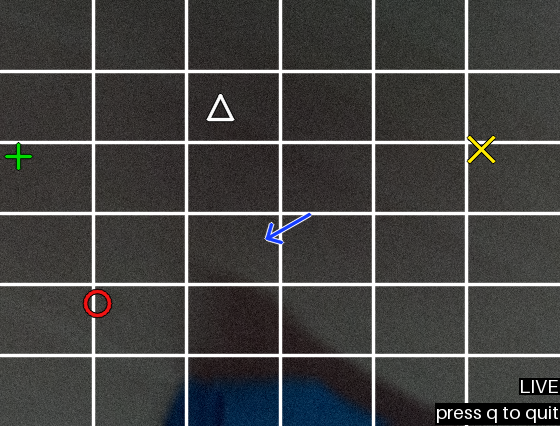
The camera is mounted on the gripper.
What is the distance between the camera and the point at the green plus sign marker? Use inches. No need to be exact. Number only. 7
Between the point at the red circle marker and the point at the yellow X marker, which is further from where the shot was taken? point at the yellow X marker
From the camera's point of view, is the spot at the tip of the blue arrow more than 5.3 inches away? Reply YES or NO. YES.
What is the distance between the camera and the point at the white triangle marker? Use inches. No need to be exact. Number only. 8
